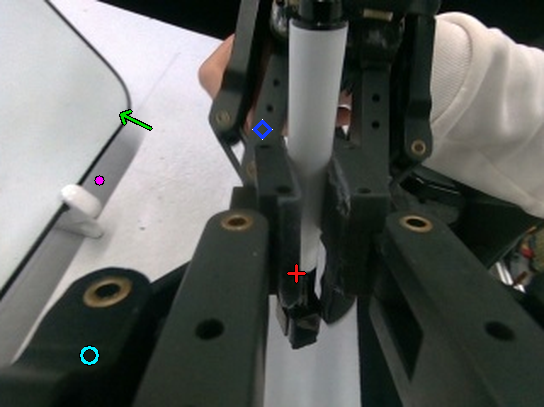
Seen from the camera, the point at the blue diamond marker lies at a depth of 14.3 cm.
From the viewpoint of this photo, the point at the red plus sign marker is 9.1 cm away.
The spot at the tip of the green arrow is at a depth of 26.7 cm.
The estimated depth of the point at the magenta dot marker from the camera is 26.5 cm.
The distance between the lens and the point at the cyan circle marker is 5.2 cm.
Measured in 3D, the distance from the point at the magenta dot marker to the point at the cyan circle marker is 23.7 cm.
